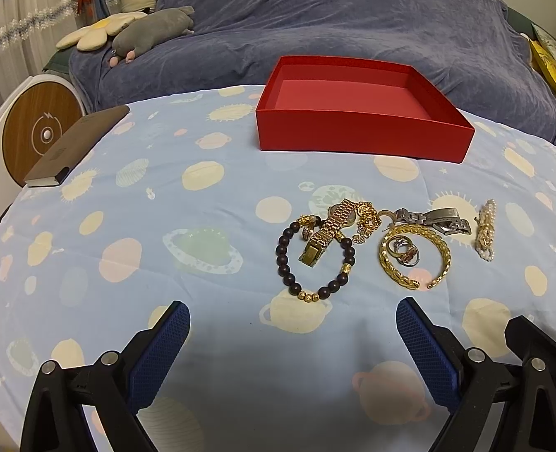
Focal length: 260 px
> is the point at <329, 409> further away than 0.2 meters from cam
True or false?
False.
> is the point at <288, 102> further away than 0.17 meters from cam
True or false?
True.
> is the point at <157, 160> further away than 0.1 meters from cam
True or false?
True.
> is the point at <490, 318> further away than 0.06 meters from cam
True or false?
True.
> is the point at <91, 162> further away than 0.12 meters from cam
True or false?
True.
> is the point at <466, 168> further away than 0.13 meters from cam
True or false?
True.
